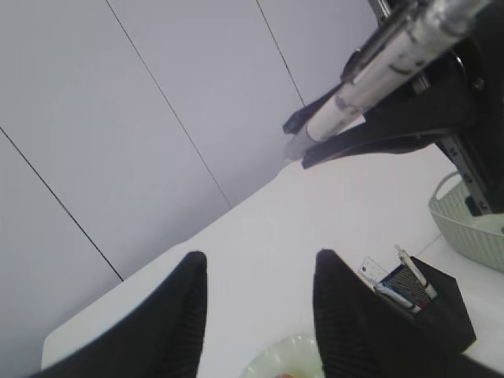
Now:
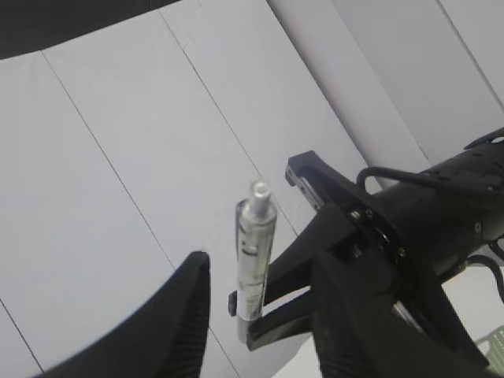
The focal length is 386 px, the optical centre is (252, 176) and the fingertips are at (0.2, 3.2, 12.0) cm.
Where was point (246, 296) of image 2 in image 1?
[342, 116]
